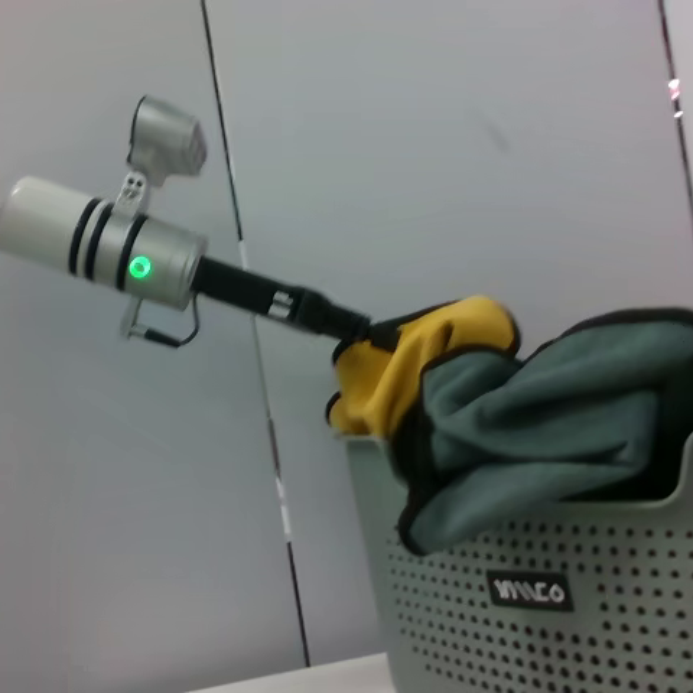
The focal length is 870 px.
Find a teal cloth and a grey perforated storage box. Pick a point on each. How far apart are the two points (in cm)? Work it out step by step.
Teal cloth: at (552, 426), depth ~ 45.5 cm
Grey perforated storage box: at (648, 573), depth ~ 44.2 cm
Gap across the image ~ 8.4 cm
Depth gap = 45.5 - 44.2 = 1.3 cm
Distance = sqrt(gap across the image**2 + depth gap**2) = sqrt(8.4**2 + 1.3**2) = 8.5 cm
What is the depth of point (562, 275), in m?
0.765
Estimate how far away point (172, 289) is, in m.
0.571
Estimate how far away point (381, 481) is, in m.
0.583
